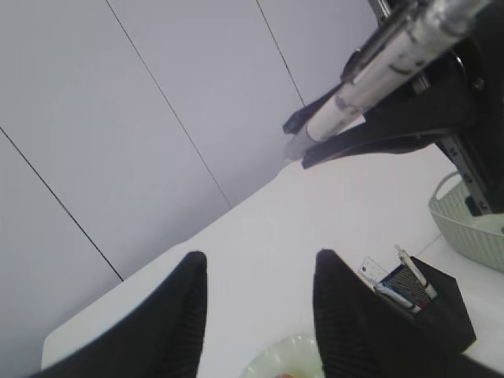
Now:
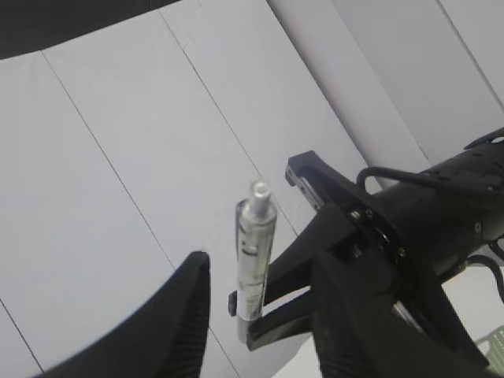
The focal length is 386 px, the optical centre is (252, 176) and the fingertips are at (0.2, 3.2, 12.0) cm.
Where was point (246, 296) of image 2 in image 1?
[342, 116]
